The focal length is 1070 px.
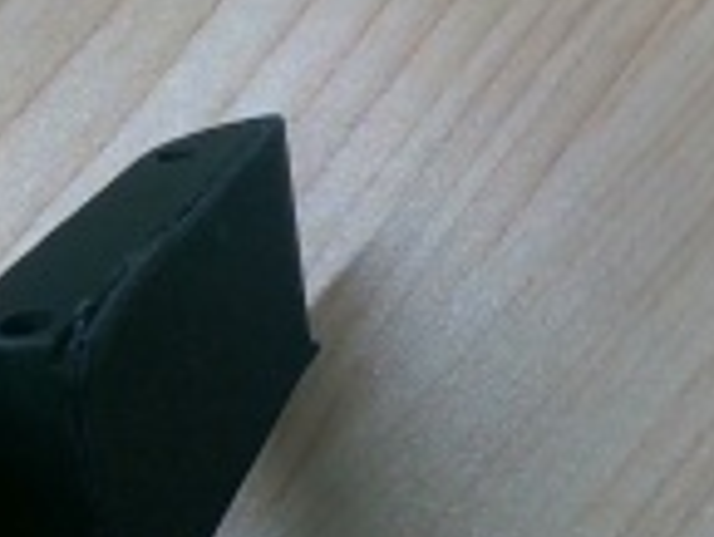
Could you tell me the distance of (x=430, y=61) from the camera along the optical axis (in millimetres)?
116

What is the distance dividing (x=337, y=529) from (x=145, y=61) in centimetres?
5.5

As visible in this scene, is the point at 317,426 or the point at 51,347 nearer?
the point at 51,347

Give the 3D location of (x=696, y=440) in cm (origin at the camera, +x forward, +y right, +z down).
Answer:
(9.5, 3.1, 1.6)

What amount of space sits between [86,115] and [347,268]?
0.112ft

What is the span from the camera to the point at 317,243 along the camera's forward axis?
111 mm

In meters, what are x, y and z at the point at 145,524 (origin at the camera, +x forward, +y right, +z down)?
(0.074, -0.013, 0.016)

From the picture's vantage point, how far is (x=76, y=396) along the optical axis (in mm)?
67

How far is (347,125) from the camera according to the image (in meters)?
0.115

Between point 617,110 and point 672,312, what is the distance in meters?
0.023

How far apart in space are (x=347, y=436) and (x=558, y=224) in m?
0.028

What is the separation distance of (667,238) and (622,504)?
26 mm

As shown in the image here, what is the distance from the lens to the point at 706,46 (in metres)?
0.109

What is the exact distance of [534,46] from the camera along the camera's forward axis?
0.373ft

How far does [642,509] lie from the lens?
0.309 ft

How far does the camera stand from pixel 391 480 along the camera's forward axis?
0.101m

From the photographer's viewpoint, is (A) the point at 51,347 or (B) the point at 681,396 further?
(B) the point at 681,396

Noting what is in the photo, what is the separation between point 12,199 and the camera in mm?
120

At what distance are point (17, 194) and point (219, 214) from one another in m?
0.045

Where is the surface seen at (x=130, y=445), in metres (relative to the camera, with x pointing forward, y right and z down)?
(0.072, -0.013, 0.011)

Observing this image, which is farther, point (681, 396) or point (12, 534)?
point (681, 396)
